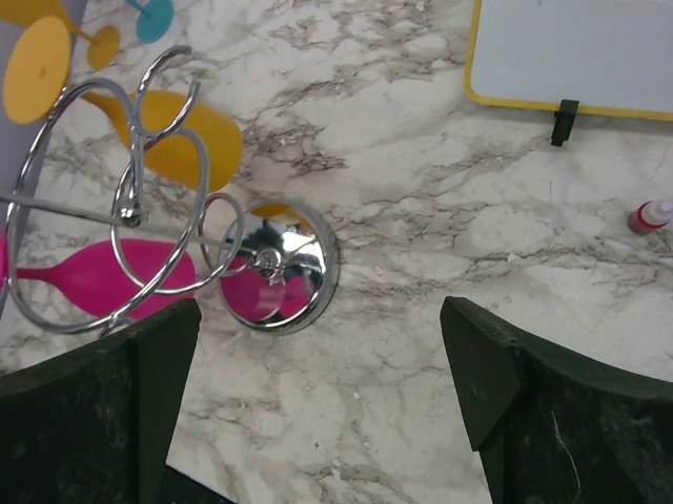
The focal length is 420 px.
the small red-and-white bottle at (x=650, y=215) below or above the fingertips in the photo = above
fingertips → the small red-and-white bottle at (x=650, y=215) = 0.266 m
